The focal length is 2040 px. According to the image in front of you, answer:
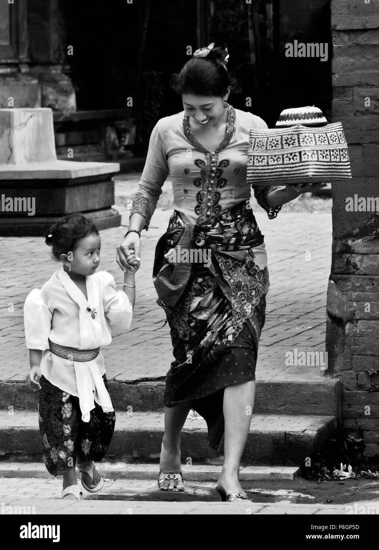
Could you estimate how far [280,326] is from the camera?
13.7m

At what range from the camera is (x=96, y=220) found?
941 inches

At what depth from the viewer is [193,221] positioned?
878 centimetres

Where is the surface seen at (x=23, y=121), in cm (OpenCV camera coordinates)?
(-197, -182, 2417)

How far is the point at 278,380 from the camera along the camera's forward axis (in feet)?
35.4

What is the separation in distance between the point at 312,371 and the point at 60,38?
77.2 ft

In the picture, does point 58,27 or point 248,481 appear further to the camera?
point 58,27

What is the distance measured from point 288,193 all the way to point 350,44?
7.08 ft

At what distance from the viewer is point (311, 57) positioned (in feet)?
115

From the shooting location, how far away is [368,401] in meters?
10.9

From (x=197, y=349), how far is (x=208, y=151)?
86 cm

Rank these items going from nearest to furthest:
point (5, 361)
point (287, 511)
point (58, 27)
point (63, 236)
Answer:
point (287, 511) < point (63, 236) < point (5, 361) < point (58, 27)

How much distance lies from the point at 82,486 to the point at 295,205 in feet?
57.2

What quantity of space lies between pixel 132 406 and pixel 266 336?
224 cm

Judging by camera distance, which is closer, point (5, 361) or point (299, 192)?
point (299, 192)

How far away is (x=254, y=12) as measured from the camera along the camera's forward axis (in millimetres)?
36344

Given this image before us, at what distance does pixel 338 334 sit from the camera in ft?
35.7

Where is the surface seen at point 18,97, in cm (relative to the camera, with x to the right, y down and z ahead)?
(-270, -280, 3216)

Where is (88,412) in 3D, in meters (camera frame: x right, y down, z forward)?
(-0.43, 0.58, 8.65)

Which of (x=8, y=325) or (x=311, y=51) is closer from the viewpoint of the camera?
(x=8, y=325)

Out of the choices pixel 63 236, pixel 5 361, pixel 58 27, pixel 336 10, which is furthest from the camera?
pixel 58 27

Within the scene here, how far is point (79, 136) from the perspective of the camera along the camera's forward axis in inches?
1398

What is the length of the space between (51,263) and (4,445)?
28.7ft
